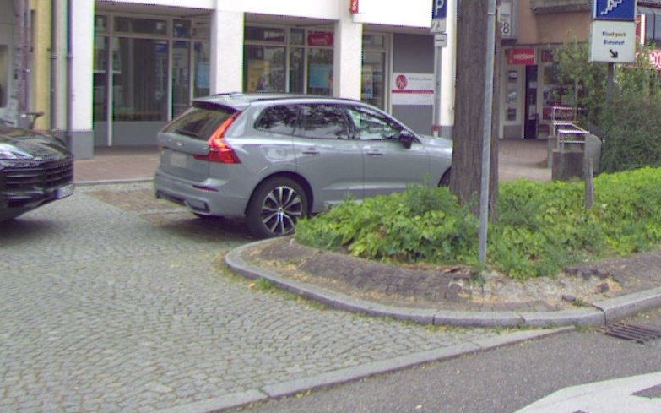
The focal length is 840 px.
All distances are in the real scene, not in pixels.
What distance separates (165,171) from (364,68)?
13917mm

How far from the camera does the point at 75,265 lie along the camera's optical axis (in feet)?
28.1

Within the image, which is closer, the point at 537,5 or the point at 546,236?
the point at 546,236

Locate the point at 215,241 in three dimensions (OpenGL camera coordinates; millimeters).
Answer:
(-1255, -360, -9913)

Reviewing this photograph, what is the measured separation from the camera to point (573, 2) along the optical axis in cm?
2242

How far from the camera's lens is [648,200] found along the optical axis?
28.3 ft

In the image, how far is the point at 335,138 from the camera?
10.4 meters

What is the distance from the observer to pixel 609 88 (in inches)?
699

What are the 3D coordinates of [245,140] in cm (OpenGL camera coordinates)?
(-94, 74, -978)

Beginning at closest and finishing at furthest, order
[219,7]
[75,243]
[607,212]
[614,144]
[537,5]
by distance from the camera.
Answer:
[607,212], [75,243], [614,144], [219,7], [537,5]

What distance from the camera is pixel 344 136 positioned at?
10499 mm

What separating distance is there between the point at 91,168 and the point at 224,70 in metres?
4.08

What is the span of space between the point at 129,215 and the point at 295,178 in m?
2.43

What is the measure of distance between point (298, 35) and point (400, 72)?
10.5 ft

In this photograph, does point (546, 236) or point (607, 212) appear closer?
point (546, 236)

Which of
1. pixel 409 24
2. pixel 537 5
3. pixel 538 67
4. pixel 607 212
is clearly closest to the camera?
pixel 607 212

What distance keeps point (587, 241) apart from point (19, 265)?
17.8 feet

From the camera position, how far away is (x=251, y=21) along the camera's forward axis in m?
21.6

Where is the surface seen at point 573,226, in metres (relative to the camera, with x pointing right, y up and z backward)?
(2.29, -0.20, -7.74)

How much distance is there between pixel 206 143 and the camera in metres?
9.75

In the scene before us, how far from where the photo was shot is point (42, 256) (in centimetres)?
908

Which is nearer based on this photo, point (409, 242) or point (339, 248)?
point (409, 242)

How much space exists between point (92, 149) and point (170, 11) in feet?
14.3
